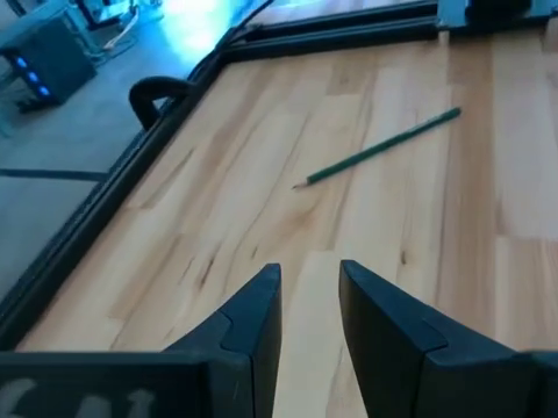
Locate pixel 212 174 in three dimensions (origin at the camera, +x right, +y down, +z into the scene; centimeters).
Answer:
(-7.3, -3.7, 40.8)

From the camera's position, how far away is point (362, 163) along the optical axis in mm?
353

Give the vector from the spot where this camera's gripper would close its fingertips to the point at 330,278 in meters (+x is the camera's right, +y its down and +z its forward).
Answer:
(0.030, 0.031, 0.171)

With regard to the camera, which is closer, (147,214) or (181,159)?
(147,214)

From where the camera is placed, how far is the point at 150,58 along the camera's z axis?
317.2cm

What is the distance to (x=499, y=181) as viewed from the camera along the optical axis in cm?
29.6

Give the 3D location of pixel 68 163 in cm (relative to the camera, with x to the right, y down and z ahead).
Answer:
(-132.7, -28.8, 233.5)

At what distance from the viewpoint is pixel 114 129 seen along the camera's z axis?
97.33 inches

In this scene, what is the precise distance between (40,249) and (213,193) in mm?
1827

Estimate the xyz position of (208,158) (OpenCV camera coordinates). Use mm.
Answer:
(-80, -58, 429)

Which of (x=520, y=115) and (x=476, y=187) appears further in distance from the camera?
(x=520, y=115)

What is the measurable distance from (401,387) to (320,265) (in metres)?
0.226

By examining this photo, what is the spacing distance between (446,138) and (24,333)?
1.366 feet

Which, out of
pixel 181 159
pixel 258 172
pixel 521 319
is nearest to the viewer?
pixel 521 319

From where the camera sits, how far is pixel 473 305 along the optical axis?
0.238 m

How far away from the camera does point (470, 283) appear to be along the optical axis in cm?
24.8

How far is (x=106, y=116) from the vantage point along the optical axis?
2636mm

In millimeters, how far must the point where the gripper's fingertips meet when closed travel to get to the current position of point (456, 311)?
172

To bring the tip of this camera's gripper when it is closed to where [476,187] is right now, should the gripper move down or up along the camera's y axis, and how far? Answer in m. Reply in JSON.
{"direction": "up", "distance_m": 0.037}

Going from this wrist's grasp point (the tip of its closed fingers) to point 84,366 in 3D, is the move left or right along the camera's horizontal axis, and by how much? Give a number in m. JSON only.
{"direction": "left", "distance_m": 0.027}

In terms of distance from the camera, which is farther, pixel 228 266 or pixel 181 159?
pixel 181 159

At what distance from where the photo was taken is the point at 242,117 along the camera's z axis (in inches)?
18.40

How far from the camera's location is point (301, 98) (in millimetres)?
461

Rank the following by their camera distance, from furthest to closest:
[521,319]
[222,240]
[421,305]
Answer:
[222,240] > [521,319] > [421,305]

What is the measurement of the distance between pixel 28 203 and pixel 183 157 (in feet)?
7.063

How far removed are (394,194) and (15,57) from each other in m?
3.411

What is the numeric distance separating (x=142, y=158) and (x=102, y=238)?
0.112m
